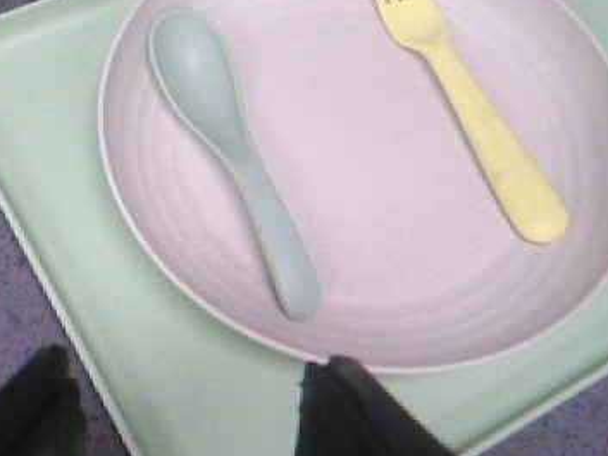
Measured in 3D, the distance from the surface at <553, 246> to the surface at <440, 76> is 9.3 cm.
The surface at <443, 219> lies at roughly 37.2 cm from the camera.
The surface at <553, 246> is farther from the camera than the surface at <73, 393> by 26.3 cm.
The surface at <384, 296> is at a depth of 35.0 cm.
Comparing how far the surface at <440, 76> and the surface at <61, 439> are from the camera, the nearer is the surface at <61, 439>.
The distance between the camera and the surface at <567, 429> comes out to 34.4 cm.
